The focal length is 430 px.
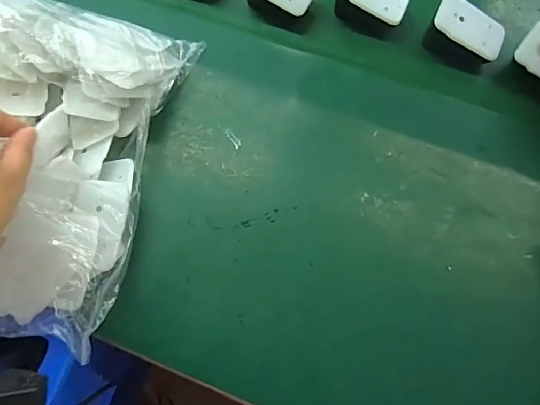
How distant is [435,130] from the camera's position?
1.326 feet

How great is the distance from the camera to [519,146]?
398 mm

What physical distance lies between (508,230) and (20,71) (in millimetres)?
421

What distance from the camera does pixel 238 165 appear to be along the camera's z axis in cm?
38.1

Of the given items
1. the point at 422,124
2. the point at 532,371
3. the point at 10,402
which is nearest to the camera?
the point at 10,402

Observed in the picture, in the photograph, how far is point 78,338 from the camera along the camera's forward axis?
1.037ft

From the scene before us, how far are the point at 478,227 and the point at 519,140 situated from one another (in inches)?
4.23

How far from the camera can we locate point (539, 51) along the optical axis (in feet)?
1.161

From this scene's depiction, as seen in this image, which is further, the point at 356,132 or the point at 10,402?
the point at 356,132

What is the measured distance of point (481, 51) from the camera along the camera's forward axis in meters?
0.372

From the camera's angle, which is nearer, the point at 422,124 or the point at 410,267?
the point at 410,267

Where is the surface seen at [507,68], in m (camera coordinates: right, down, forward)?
(0.228, -0.130, 0.393)

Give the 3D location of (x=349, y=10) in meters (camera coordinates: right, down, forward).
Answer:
(0.080, -0.193, 0.407)

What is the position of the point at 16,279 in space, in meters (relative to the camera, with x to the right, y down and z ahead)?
(-0.178, 0.052, 0.314)

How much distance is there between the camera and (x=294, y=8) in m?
0.397

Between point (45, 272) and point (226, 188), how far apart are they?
150 millimetres

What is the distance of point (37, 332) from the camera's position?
1.077 feet

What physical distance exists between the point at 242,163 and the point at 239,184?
19mm

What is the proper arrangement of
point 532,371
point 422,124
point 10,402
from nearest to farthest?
point 10,402 → point 532,371 → point 422,124

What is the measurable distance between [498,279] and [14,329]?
1.217 feet

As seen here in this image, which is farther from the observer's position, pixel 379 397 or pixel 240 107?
pixel 240 107

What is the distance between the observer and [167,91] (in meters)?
0.377

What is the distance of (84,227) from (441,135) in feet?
1.064
